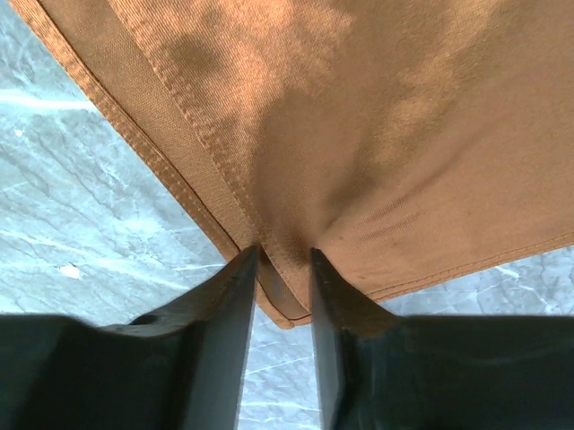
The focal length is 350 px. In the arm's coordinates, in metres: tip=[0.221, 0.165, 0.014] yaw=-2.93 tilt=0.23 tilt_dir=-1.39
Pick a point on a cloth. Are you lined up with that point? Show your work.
Cloth: at (393, 136)
Going straight down, the gripper lands at: (281, 252)
Error right in the image ≈ 0.039 m
Error up in the image ≈ 0.053 m
Image right, in the arm's axes = (cos(yaw), sin(yaw)) = (cos(-2.93), sin(-2.93)) = (-0.978, -0.210)
Image up, in the arm's axes = (-sin(yaw), cos(yaw)) = (0.210, -0.978)
Move = error right × image right + error up × image up = 0.039 × (-0.978, -0.210) + 0.053 × (0.210, -0.978) = (-0.027, -0.060) m
Target = tip + move = (0.221, 0.165) + (-0.027, -0.060) = (0.194, 0.105) m
Length of the move = √((-0.027)² + (-0.060)²) = 0.066 m
Lined up (within 0.02 m)? 0.066 ≥ 0.02, so no
